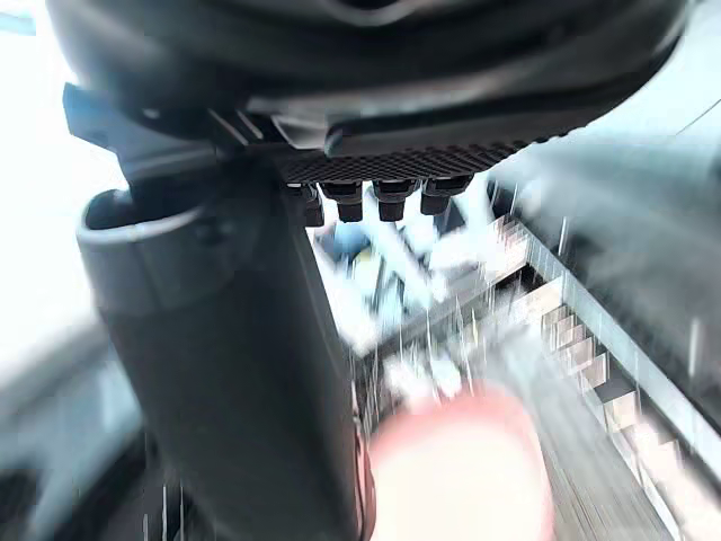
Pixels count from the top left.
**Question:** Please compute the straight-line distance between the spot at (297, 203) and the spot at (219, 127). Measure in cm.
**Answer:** Approx. 2.2 centimetres

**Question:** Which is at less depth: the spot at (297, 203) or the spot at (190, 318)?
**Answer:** The spot at (190, 318)

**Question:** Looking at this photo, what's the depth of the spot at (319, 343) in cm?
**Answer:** Approx. 6.2 centimetres

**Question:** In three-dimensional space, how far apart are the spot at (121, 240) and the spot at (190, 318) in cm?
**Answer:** Approx. 1.3 centimetres

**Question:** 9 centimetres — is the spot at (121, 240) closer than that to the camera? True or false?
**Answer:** True

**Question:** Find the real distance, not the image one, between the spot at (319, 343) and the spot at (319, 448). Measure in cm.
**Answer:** Approx. 2.1 centimetres

